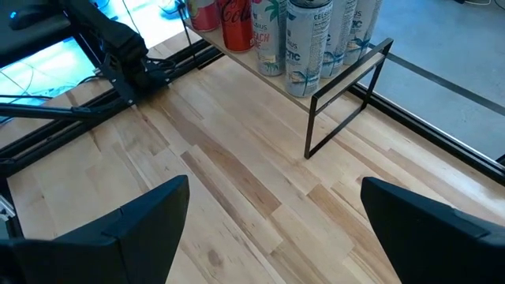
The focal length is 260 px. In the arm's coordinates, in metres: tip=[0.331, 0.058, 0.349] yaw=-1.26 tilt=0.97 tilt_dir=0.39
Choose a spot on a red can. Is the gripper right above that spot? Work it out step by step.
Red can: at (232, 24)
Where the gripper would land: (292, 283)
Gap right in the picture ≈ -0.074 m
Gap up in the picture ≈ 0.388 m
Picture right, in the arm's axes = (cos(yaw), sin(yaw)) = (cos(-1.26), sin(-1.26)) = (0.306, -0.952)
Picture up, in the arm's axes = (-sin(yaw), cos(yaw)) = (0.952, 0.306)
Move = gap right × picture right + gap up × picture up = -0.074 × (0.306, -0.952) + 0.388 × (0.952, 0.306) = (0.347, 0.189) m
Goal = tip + move = (0.331, 0.058) + (0.347, 0.189) = (0.678, 0.247) m
Distance to move = √(0.347² + 0.189²) = 0.395 m
Lined up (within 0.02 m)? 0.395 ≥ 0.02, so no
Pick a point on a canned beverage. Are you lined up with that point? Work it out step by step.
Canned beverage: at (265, 34)
Where the gripper would land: (292, 283)
Gap right in the picture ≈ -0.014 m
Gap up in the picture ≈ 0.315 m
Picture right, in the arm's axes = (cos(yaw), sin(yaw)) = (cos(-1.26), sin(-1.26)) = (0.306, -0.952)
Picture up, in the arm's axes = (-sin(yaw), cos(yaw)) = (0.952, 0.306)
Move = gap right × picture right + gap up × picture up = -0.014 × (0.306, -0.952) + 0.315 × (0.952, 0.306) = (0.296, 0.110) m
Goal = tip + move = (0.331, 0.058) + (0.296, 0.110) = (0.627, 0.168) m
Distance to move = √(0.296² + 0.110²) = 0.316 m
Lined up (within 0.02 m)? 0.316 ≥ 0.02, so no
